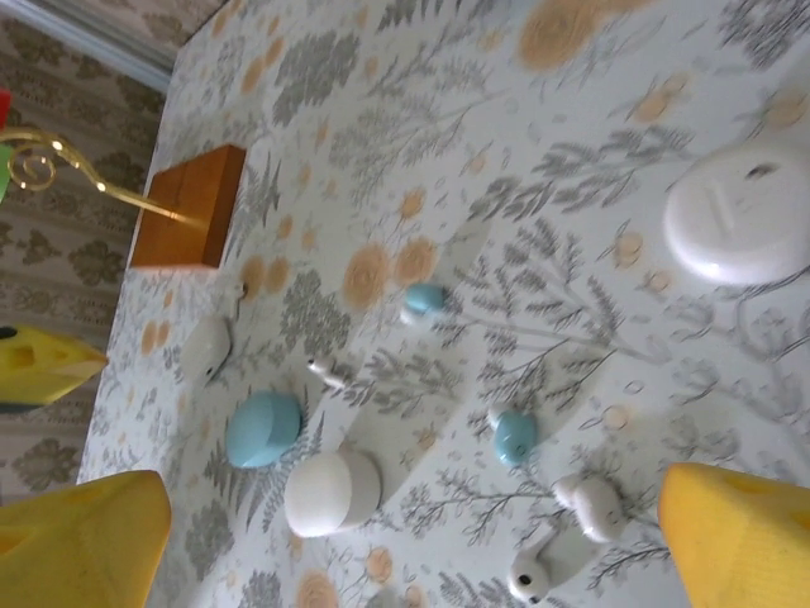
> Which of the gripper's sides, left or right, faces the pale blue earbud at (515, 435) from the wrist camera's view?
right
> Looking at a transparency of this image from its reverse side, is the light blue case at (263, 430) to the left or right?
right
